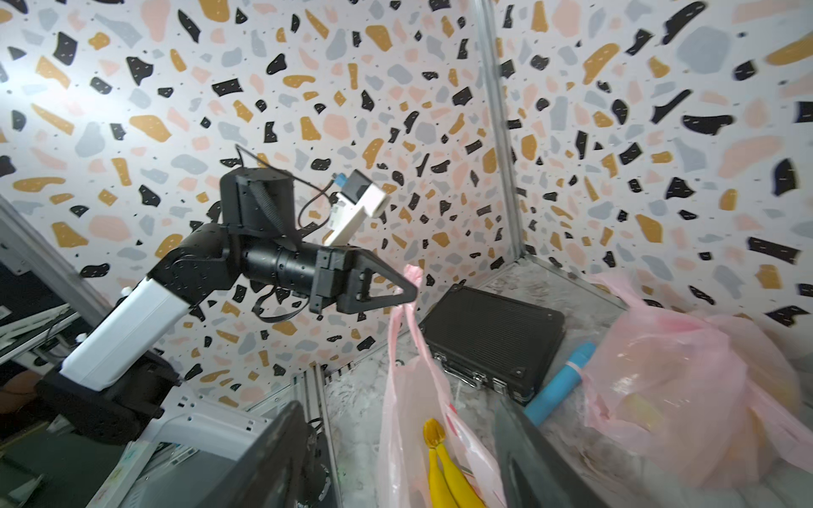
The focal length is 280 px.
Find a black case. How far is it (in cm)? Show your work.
Position in the image: (492, 334)
Endpoints: (426, 315), (551, 362)
Apparent size = √((551 - 426)² + (362 - 315)²) = 134 px
True size ≈ 29.8 cm
Distance = focal length × true size / apparent size = 280 × 29.8 / 134 = 62.3 cm
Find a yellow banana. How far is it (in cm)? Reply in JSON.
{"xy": [449, 468], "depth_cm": 49.9}
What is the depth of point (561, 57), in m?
0.573
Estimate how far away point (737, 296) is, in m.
0.484
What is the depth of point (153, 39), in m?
0.517
